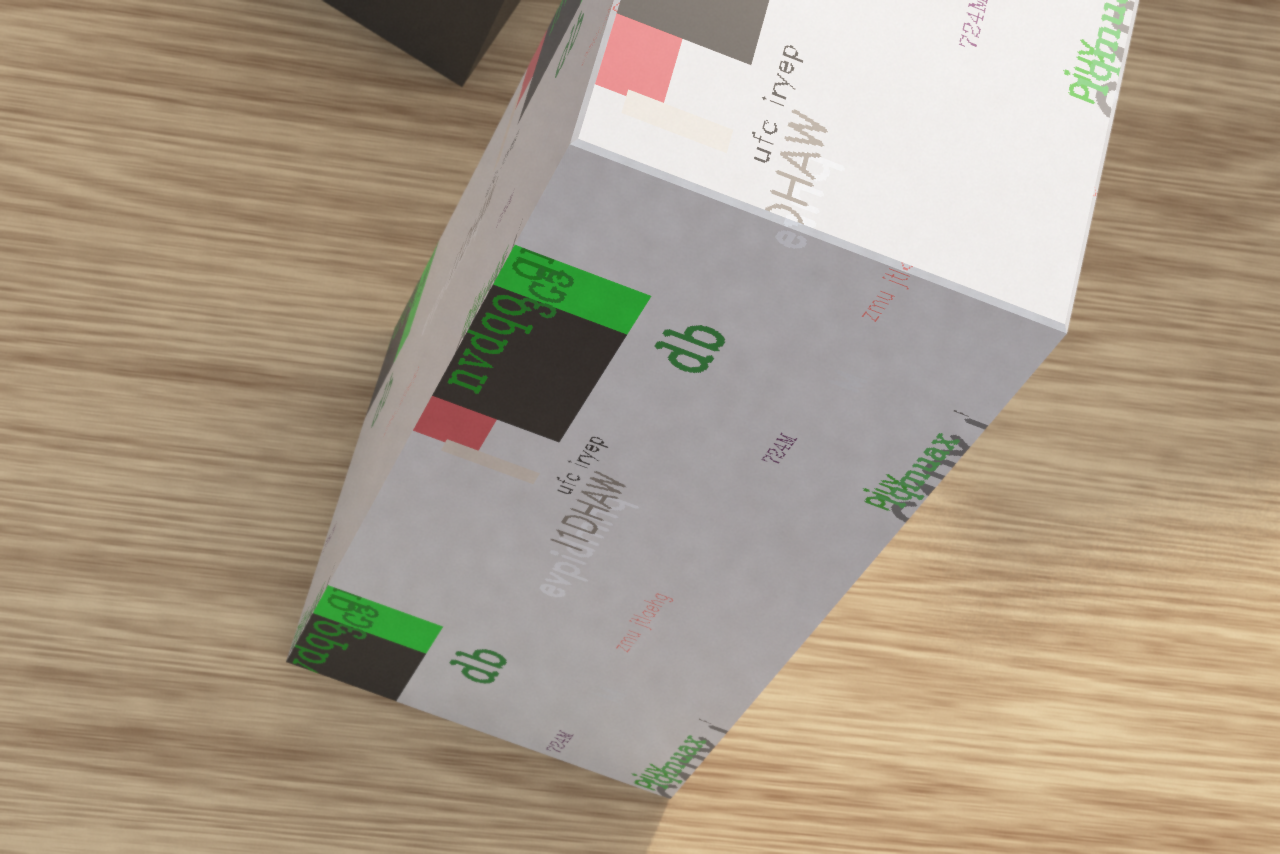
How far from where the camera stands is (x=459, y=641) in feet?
2.117

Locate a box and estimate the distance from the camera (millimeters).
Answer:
(705, 354), 547 millimeters

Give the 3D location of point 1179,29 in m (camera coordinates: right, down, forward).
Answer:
(0.114, -0.084, 0.792)

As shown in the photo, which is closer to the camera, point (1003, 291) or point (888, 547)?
point (1003, 291)

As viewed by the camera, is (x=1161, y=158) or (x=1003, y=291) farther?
(x=1161, y=158)

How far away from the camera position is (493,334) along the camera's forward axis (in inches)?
21.91

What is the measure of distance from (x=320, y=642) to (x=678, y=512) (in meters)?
0.097

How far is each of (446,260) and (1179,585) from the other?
175 mm

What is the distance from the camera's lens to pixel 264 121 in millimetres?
717

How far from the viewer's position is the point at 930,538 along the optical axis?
0.720 metres

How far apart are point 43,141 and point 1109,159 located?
220mm

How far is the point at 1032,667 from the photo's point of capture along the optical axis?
71.4 centimetres

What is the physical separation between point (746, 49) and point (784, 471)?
76mm

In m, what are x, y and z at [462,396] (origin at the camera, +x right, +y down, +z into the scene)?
(-0.027, -0.005, 0.574)

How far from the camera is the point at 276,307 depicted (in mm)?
700

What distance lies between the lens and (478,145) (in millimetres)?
729

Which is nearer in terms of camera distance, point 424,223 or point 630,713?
point 630,713

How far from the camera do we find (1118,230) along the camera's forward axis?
30.11 inches
